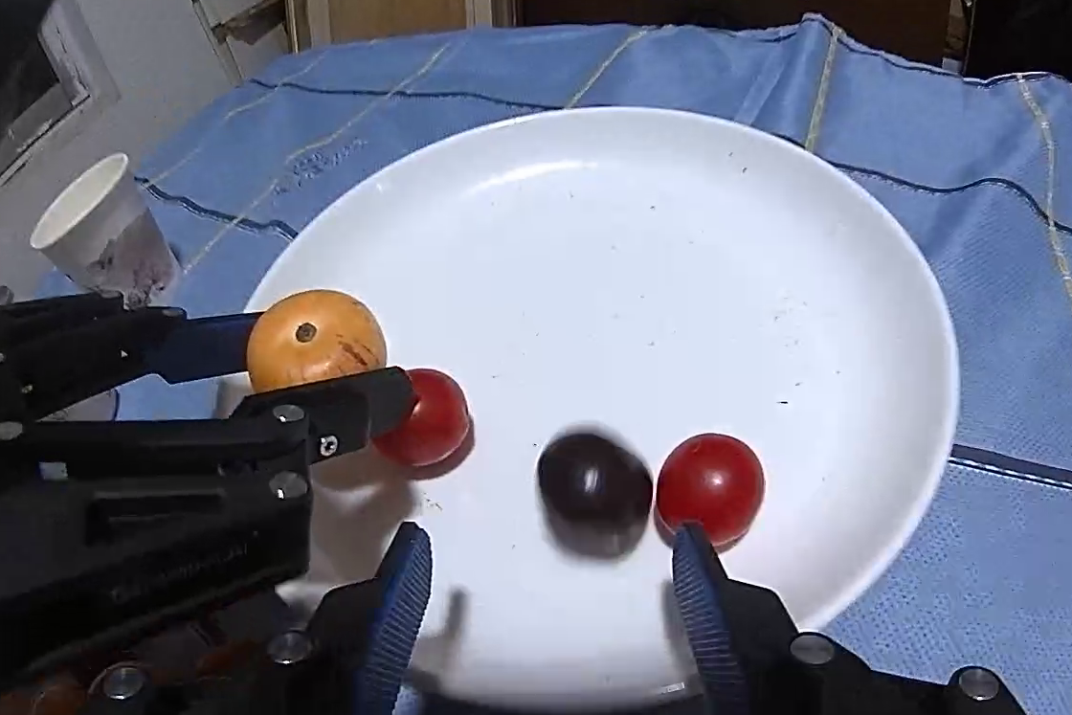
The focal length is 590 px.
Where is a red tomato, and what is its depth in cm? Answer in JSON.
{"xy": [708, 488], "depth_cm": 14.6}
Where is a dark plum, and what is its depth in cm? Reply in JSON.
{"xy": [592, 490], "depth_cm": 14.3}
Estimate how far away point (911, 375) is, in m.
0.161
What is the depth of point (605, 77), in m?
0.354
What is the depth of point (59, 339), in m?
0.110
